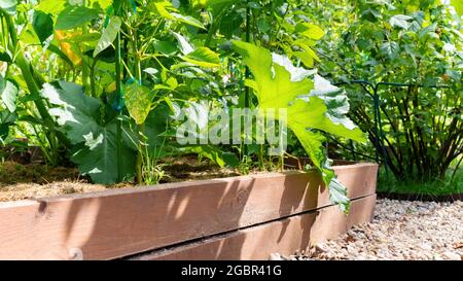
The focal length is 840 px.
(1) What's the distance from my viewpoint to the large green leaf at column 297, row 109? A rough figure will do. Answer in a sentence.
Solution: The large green leaf at column 297, row 109 has a depth from the camera of 2.0 m.
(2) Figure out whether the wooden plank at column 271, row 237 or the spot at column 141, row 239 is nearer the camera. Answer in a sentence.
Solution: The nearer to the camera, of the spot at column 141, row 239 and the wooden plank at column 271, row 237, is the spot at column 141, row 239.
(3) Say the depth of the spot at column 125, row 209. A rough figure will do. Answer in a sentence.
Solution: Seen from the camera, the spot at column 125, row 209 lies at a depth of 1.7 m.
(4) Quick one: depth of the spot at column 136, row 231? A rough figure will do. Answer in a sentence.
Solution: Looking through the camera, the spot at column 136, row 231 is about 1.7 m away.
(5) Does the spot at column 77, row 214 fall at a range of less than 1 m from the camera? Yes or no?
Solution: No
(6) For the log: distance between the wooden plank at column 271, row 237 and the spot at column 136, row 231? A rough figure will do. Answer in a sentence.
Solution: The actual distance between the wooden plank at column 271, row 237 and the spot at column 136, row 231 is close to 0.5 m.
